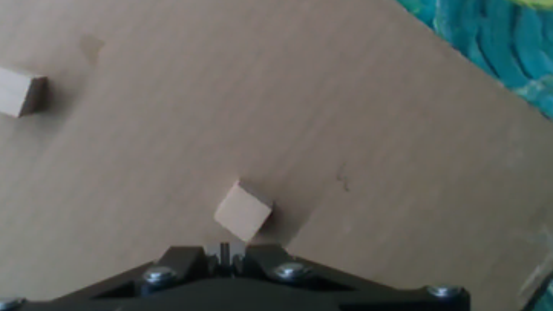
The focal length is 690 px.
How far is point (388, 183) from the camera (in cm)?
32.9
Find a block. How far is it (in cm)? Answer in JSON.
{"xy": [13, 91], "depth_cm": 31.8}
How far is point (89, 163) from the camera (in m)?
0.336
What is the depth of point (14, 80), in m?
0.318
